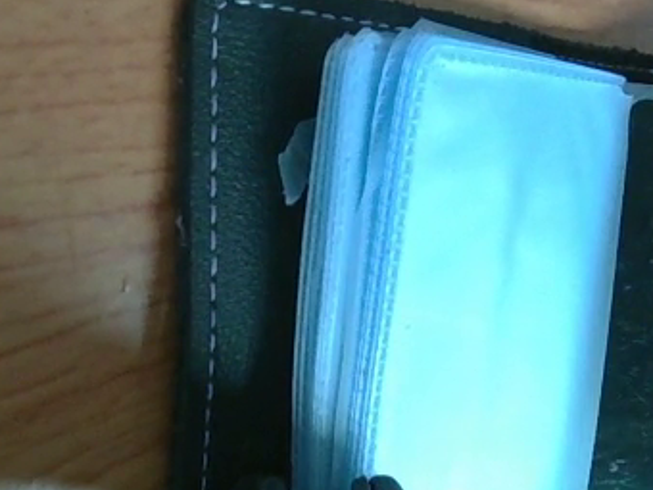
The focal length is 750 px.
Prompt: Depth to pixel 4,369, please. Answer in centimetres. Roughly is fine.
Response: 7

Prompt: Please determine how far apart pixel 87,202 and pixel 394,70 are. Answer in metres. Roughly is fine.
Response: 0.04

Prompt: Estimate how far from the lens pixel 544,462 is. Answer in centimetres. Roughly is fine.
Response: 12

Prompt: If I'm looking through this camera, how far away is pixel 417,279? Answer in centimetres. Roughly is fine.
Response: 9

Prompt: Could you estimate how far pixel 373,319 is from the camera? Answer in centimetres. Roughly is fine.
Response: 9

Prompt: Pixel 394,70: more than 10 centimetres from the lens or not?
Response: Nope

